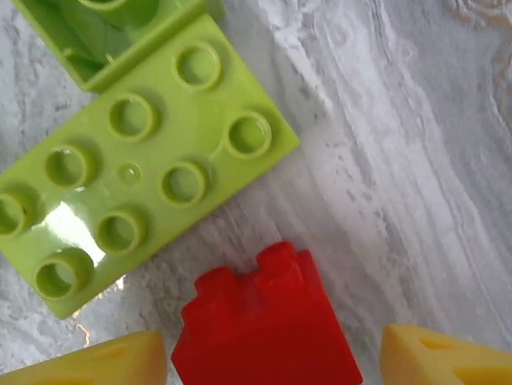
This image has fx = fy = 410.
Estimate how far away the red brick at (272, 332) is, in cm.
7.5
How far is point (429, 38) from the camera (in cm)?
9.7
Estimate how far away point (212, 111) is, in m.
0.08
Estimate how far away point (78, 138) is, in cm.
8.1
